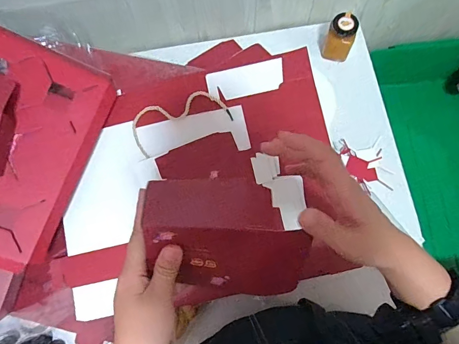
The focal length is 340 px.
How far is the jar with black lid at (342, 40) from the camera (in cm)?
66.7
